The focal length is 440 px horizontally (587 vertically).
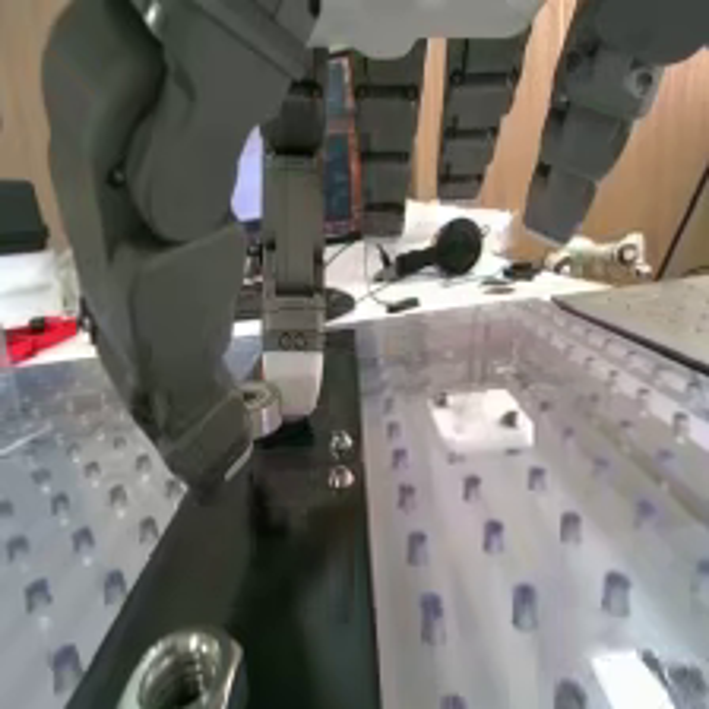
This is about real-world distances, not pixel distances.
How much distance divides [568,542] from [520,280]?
776 mm

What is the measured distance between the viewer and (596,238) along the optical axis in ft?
8.539

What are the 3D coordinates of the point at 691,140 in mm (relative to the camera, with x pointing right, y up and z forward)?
(1954, 940, 2528)

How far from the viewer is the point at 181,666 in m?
0.078

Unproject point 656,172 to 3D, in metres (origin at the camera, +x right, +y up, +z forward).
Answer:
(1.769, 0.809, 2.554)

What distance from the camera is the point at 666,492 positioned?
0.145 metres

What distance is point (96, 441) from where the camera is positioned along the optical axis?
0.236 meters

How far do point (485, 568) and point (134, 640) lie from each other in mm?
94

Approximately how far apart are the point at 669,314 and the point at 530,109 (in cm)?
239.1

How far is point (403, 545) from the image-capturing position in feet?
0.452

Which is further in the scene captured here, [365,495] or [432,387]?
[432,387]

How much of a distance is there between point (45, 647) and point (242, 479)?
0.067 metres

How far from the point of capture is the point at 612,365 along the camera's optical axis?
24.4 centimetres

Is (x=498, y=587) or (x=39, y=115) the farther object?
(x=39, y=115)

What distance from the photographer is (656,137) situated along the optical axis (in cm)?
251.4

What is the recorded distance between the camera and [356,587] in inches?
4.42

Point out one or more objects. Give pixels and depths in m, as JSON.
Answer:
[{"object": "larger threaded metal nut", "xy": [181, 672], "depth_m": 0.078}]
